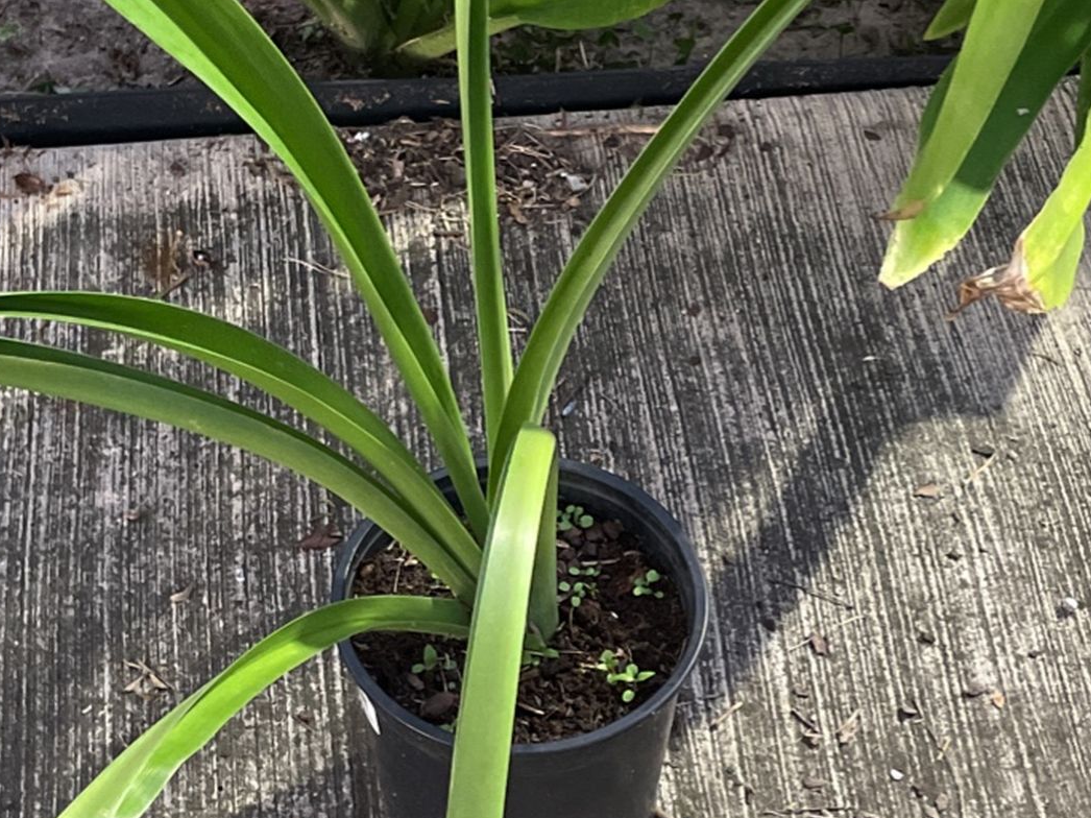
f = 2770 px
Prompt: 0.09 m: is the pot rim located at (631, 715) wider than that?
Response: Yes

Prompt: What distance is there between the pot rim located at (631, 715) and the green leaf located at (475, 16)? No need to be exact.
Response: The 3D distance between the pot rim located at (631, 715) and the green leaf located at (475, 16) comes to 0.3 m.

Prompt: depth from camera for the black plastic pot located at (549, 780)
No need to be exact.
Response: Looking through the camera, the black plastic pot located at (549, 780) is about 1.2 m away.

